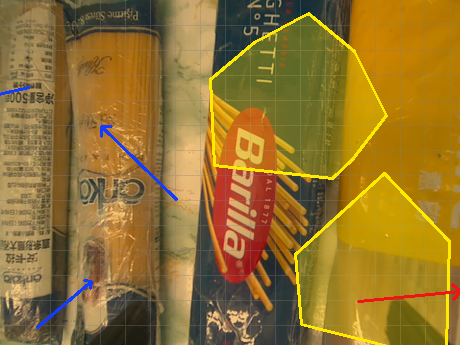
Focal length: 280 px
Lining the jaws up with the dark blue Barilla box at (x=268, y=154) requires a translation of 0 in to the right and 1 in up.
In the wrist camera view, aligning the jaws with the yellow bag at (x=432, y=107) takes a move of 3 in to the right and 2 in up.
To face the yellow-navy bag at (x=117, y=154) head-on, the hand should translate 4 in to the left and 0 in up.
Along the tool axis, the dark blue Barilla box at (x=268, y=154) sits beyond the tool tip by 3 in.
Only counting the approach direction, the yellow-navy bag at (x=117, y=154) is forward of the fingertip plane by 4 in.
